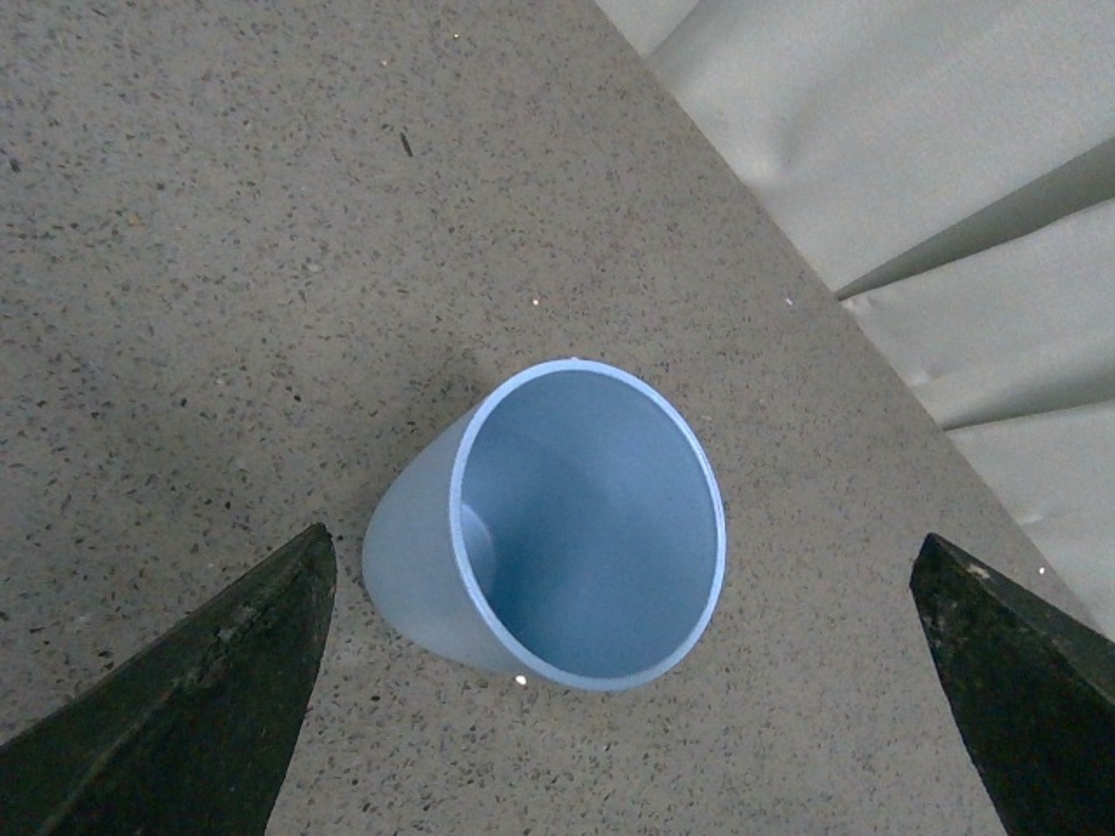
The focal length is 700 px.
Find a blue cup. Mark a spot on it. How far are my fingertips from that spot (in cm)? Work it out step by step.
Where the fingertips would meet: at (617, 575), depth ~ 10.2 cm
Blue cup: at (547, 544), depth ~ 23.6 cm
Ahead = object depth - fingertip depth = 23.6 - 10.2 = 13.4 cm
Right of the fingertips ~ -1.2 cm
Down from the fingertips ~ 1.8 cm
Total distance = sqrt(ahead**2 + right**2 + down**2) = sqrt(13.4**2 + (-1.2)**2 + 1.8**2) = 13.6 cm
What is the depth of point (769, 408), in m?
0.381
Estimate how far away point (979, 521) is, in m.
0.472
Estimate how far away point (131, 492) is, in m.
0.203
